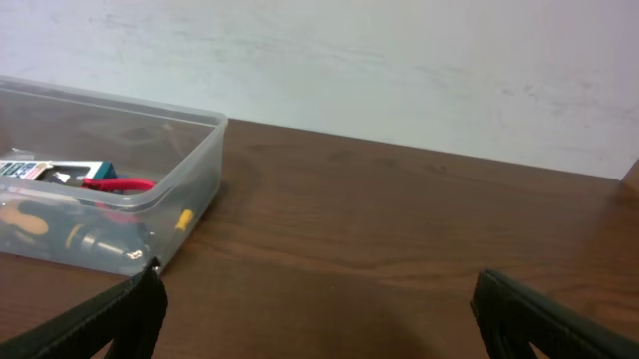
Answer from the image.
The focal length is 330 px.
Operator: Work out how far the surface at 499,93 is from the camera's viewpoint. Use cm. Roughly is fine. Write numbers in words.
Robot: Fifty-five centimetres.
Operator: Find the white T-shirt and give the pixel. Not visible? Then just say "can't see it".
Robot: can't see it
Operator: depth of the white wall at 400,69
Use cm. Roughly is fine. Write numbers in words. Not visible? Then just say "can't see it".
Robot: Fifty-three centimetres.
